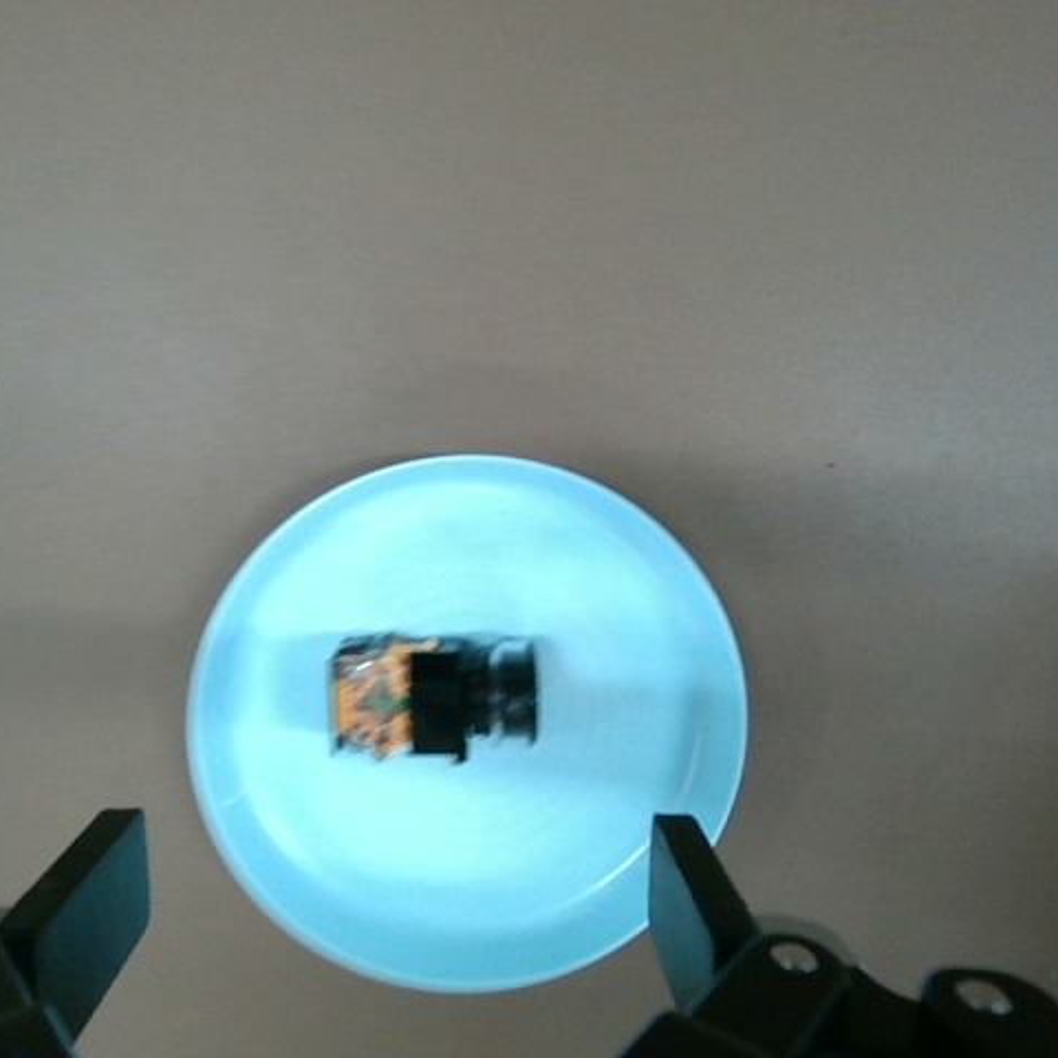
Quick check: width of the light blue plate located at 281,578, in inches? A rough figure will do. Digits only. 7
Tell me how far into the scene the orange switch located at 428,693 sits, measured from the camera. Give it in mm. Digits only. 273
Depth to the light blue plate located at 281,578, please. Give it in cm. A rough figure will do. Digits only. 29
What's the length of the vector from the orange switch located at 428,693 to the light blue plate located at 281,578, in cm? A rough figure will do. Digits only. 6
